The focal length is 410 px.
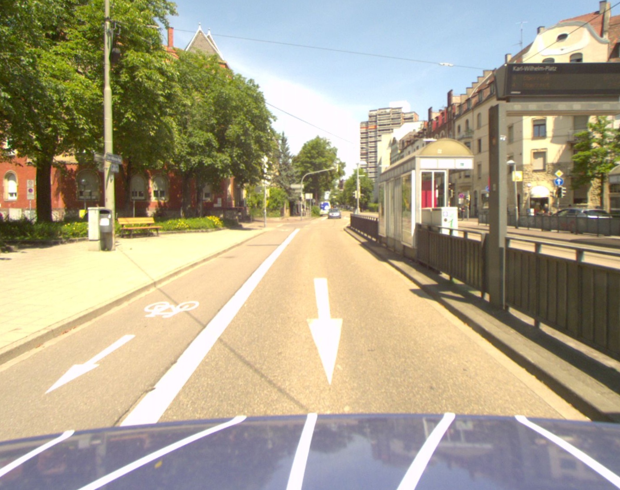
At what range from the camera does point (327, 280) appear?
9045mm

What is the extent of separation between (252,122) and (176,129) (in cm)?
590

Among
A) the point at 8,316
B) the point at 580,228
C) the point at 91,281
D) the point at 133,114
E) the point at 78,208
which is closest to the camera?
the point at 8,316

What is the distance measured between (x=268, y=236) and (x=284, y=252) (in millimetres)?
7796

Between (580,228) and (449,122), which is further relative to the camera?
(449,122)

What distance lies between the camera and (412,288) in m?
7.86

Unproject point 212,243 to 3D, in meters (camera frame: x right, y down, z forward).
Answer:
(-4.12, -0.11, 17.33)

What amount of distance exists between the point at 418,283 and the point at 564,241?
1199 cm

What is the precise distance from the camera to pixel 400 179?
11.2 metres

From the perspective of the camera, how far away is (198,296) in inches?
304

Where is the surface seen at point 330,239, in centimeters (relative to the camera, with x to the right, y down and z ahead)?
(103, -32, 2030)

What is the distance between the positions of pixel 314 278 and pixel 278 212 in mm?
41141

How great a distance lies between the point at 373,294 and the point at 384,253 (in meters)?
5.58

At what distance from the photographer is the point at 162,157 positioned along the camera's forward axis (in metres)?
18.9

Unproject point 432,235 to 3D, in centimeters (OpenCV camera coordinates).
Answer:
(258, -21, 851)

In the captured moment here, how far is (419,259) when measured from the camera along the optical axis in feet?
30.6

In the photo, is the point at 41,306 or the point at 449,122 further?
the point at 449,122

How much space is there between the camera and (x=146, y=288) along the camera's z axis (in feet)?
26.8

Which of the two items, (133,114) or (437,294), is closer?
(437,294)

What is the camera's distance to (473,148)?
2196 inches

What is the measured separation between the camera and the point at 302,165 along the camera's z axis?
66162 millimetres

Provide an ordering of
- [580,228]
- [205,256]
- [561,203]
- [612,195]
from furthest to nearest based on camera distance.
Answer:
[561,203] → [612,195] → [580,228] → [205,256]

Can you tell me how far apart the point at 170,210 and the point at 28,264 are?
103ft
